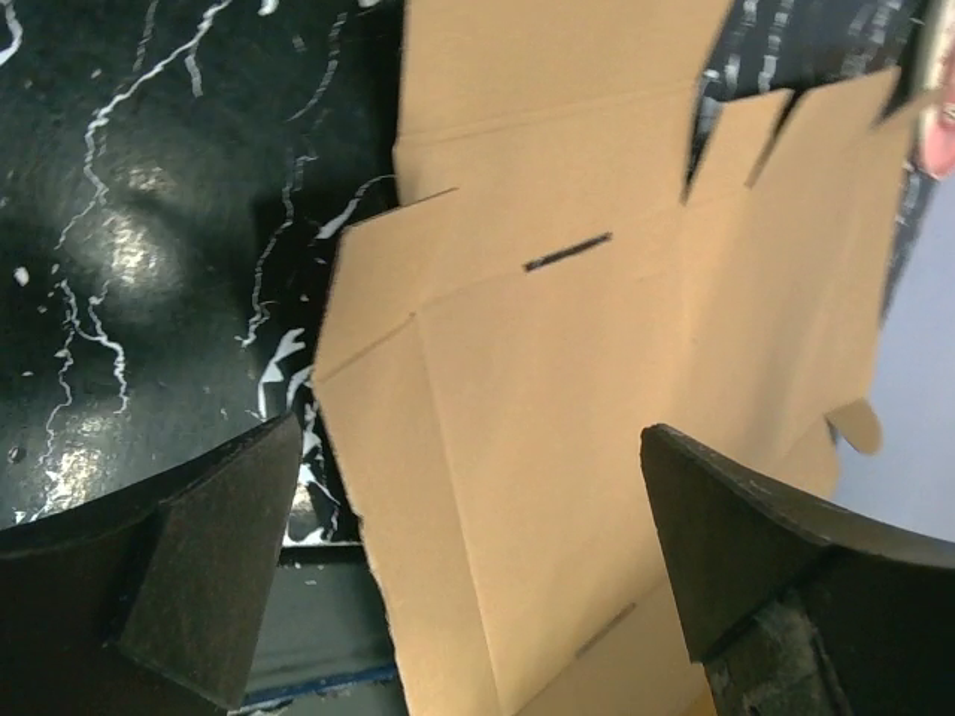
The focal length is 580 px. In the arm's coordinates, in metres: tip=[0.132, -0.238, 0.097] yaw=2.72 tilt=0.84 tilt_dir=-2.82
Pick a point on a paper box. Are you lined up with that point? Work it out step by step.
Paper box: pixel (558, 299)
Where the gripper would land, going straight down: (340, 364)
Gap right in the image ≈ 0.121 m
Gap up in the image ≈ 0.005 m
Image right, in the arm's axes = (cos(yaw), sin(yaw)) = (cos(2.72), sin(2.72)) = (-0.912, 0.409)
Image up, in the arm's axes = (-sin(yaw), cos(yaw)) = (-0.409, -0.912)
Move = gap right × image right + gap up × image up = 0.121 × (-0.912, 0.409) + 0.005 × (-0.409, -0.912) = (-0.112, 0.045) m
Target = tip + move = (0.132, -0.238) + (-0.112, 0.045) = (0.020, -0.193) m
Length of the move = √((-0.112)² + 0.045²) = 0.121 m
Lined up (within 0.02 m)? 0.121 ≥ 0.02, so no
